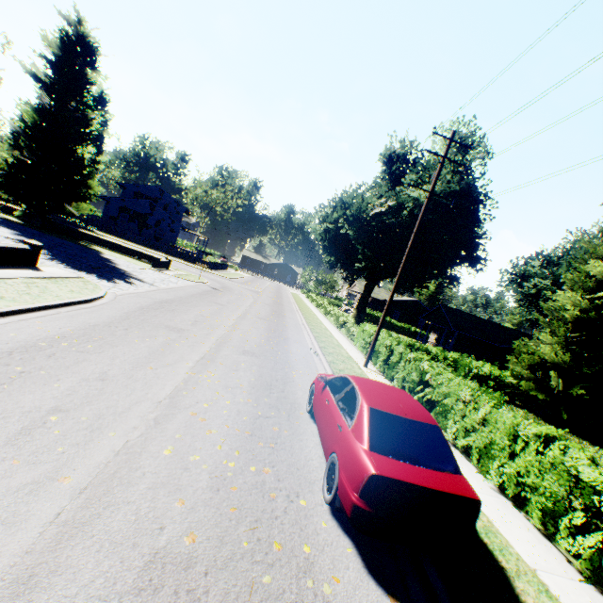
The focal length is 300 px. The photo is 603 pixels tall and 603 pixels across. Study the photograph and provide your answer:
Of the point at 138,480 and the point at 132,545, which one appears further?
the point at 138,480

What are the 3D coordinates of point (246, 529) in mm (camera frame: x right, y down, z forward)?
(-675, 2797, 3691)

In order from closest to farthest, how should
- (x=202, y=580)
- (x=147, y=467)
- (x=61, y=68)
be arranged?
(x=202, y=580) → (x=147, y=467) → (x=61, y=68)

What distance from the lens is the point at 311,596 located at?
3186 mm

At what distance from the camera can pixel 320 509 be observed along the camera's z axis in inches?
177

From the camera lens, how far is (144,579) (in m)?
2.79

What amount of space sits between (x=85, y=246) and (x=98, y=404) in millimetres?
22565

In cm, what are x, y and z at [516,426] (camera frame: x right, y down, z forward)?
(524, 304, 733)

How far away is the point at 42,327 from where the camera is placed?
23.4 feet

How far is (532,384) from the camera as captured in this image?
60.7 feet

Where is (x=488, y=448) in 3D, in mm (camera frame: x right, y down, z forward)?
(4543, 3559, 7324)

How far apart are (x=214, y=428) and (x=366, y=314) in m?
47.3

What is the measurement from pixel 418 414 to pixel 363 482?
1782mm

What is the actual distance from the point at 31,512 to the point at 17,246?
11.6m

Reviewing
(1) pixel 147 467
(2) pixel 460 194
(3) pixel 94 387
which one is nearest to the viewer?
(1) pixel 147 467

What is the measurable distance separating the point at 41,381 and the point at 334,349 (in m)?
13.3

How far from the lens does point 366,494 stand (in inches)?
152

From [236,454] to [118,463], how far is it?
1743mm

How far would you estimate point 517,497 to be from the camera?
7.04 metres

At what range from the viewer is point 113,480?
3.71m

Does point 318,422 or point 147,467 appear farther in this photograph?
point 318,422

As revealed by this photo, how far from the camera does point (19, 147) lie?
58.3 meters
